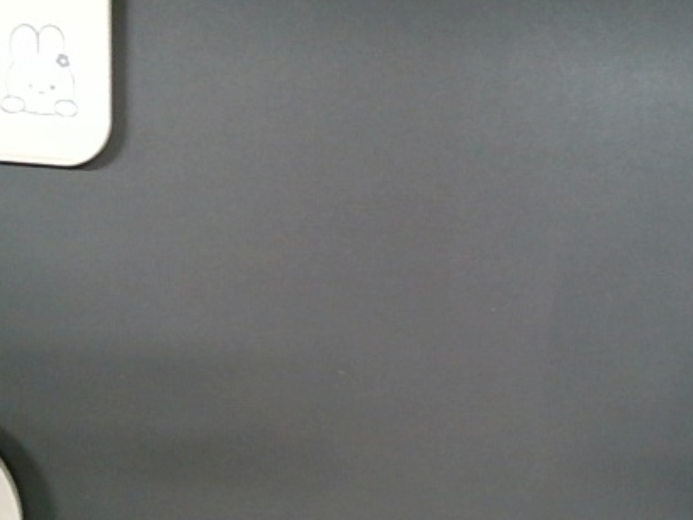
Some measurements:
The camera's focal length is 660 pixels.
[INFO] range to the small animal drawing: 48.0 cm
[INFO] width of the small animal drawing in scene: 4.6 cm
